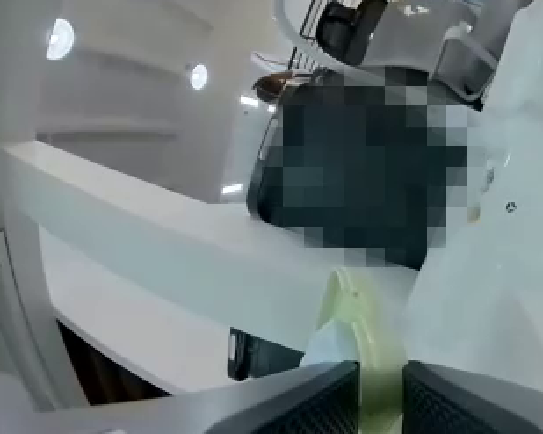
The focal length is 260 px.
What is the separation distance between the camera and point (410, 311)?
1.524ft

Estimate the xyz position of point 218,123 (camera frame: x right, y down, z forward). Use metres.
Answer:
(-1.066, -1.762, 5.342)

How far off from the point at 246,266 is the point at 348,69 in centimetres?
45.1

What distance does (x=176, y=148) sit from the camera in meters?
5.556

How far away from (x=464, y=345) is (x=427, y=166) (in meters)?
0.573

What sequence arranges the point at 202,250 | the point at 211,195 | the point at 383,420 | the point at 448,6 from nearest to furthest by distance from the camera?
the point at 383,420 → the point at 202,250 → the point at 448,6 → the point at 211,195

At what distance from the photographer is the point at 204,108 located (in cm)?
543.6

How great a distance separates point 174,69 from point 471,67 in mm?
5831

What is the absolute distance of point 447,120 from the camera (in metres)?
0.311

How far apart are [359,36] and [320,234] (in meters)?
0.948

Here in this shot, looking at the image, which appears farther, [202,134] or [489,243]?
[202,134]

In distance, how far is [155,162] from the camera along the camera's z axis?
5668mm

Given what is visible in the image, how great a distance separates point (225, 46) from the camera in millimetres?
5298

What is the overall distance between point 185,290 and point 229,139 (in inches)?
192.87

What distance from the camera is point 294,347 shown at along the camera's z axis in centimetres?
63.2

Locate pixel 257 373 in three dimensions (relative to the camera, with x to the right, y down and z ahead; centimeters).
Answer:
(-10.5, 70.0, 115.8)

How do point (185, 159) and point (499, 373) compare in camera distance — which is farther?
point (185, 159)

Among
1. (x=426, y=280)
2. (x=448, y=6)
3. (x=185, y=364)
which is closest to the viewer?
(x=426, y=280)

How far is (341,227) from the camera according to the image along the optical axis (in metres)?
0.820

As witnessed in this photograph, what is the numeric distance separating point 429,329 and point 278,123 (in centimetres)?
70.9

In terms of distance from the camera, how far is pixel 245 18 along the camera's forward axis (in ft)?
16.699

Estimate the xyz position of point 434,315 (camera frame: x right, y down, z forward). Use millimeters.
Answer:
(267, 172, 375)

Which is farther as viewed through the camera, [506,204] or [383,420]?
[506,204]
